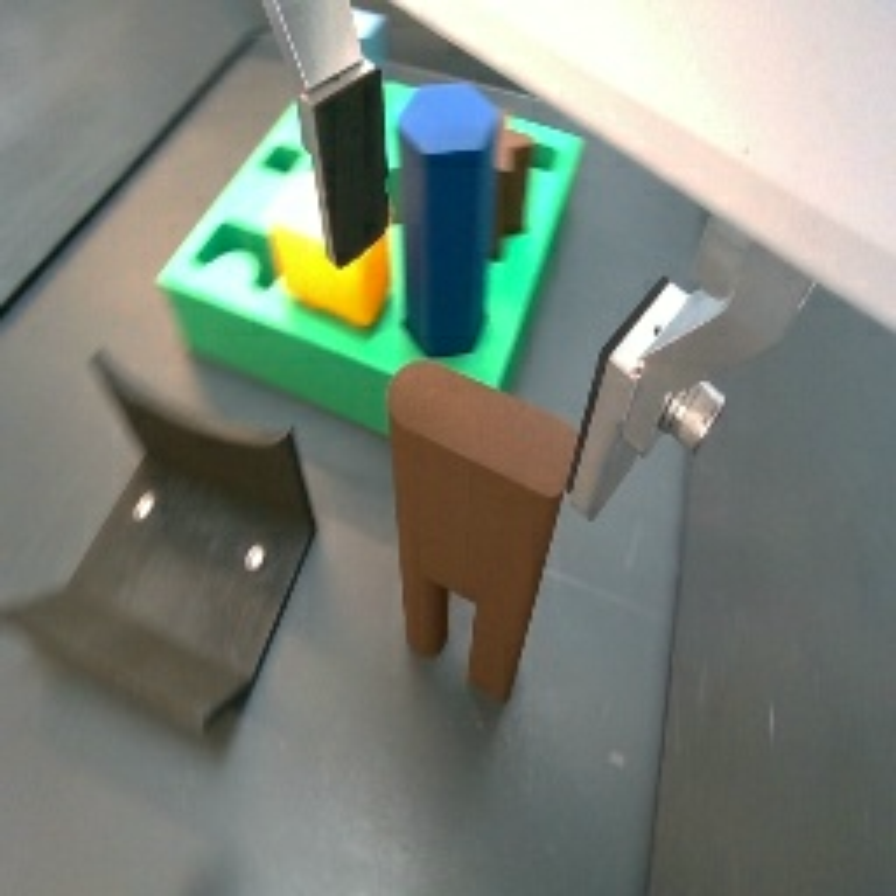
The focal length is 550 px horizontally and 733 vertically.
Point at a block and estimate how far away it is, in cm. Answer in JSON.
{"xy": [449, 131], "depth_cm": 25.3}
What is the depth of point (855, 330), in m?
0.298
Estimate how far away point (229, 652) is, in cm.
29.0
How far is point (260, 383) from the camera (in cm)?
38.1
